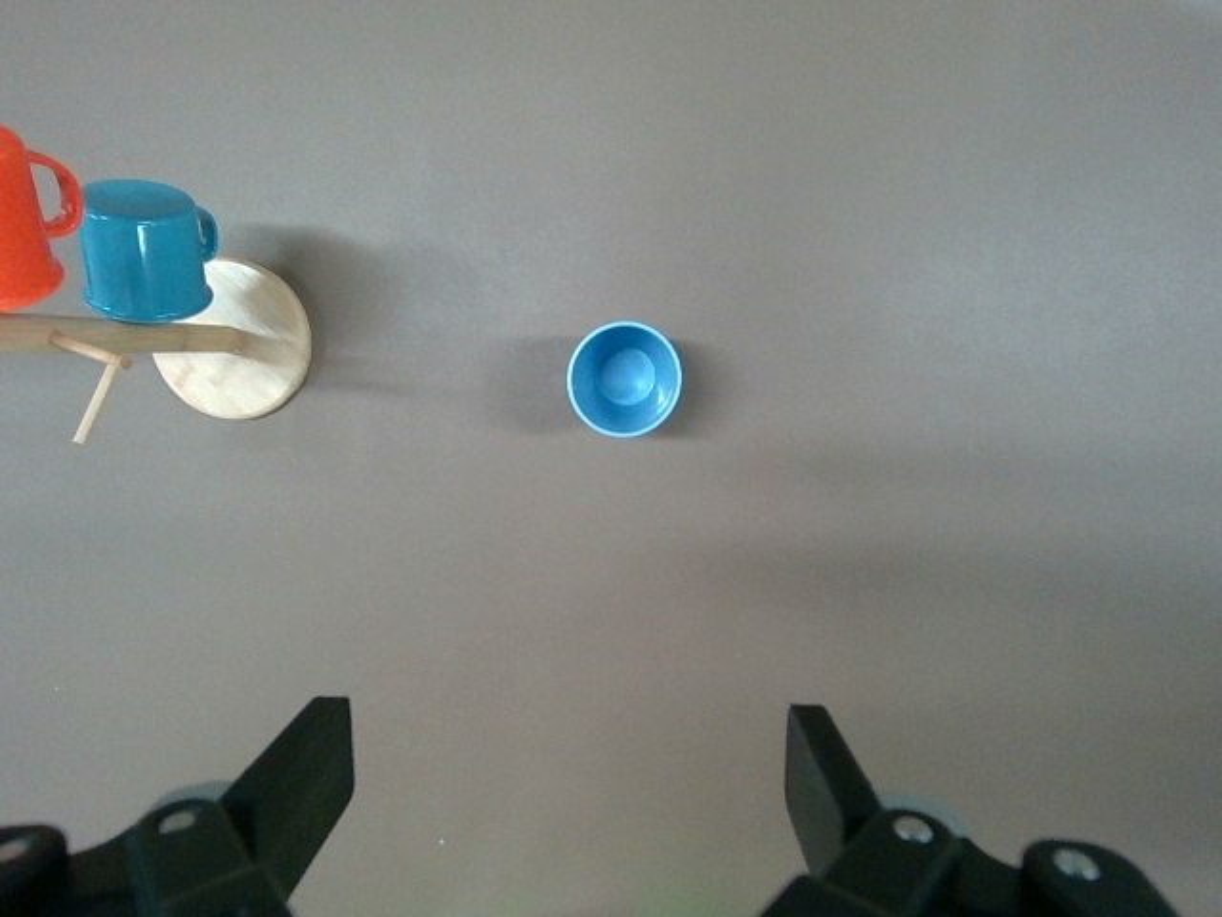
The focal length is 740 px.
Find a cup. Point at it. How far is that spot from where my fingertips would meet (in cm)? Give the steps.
Where the fingertips would meet: pixel (570, 746), depth ≈ 16.4 cm
Cup: pixel (146, 237), depth ≈ 43.5 cm
Forward = object depth - fingertip depth = 43.5 - 16.4 = 27.1 cm
Right of the fingertips ≈ -26.9 cm
Down from the fingertips ≈ -19.8 cm
Distance = √(forward² + right² + down²) = √(27.1² + (-26.9)² + (-19.8)²) = 43.0 cm
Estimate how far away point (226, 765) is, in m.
0.667
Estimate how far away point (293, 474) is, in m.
0.623
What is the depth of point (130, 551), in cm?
63.7
